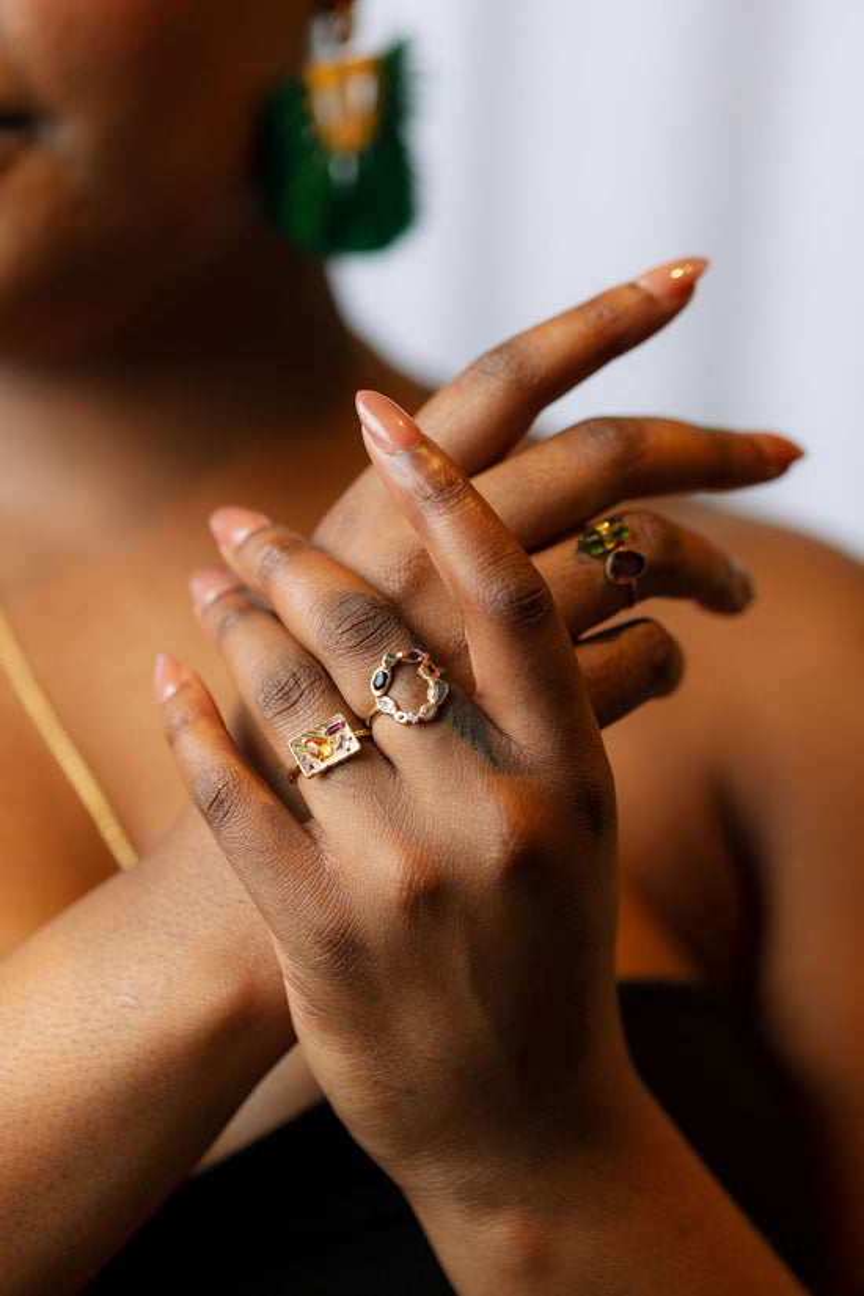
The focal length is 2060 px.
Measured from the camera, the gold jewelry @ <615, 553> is 44.6 cm away.
